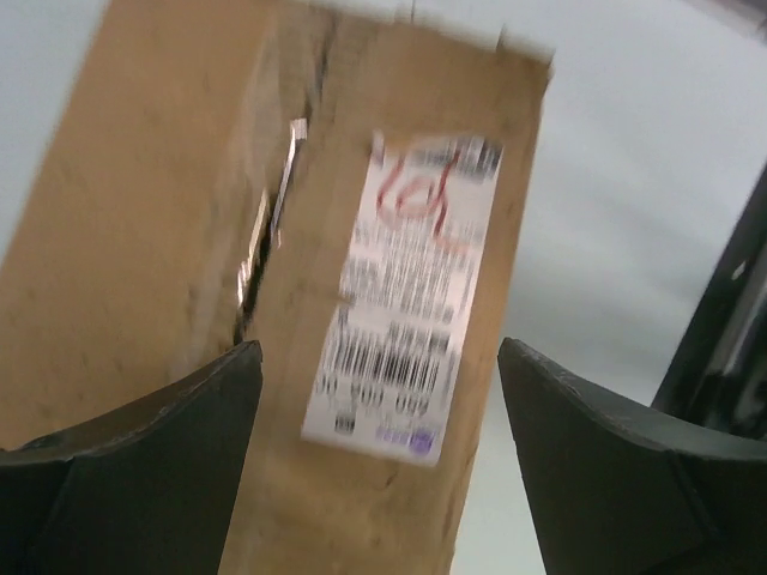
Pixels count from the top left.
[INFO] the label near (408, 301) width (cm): 5.0
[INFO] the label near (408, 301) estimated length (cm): 12.3
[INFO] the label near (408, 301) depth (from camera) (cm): 17.7
